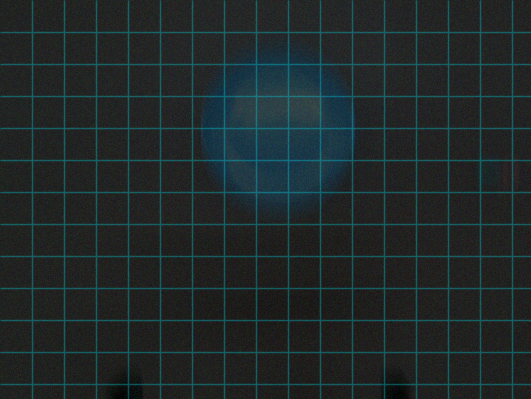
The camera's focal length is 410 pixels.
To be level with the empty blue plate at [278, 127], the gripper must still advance 38.6 cm.
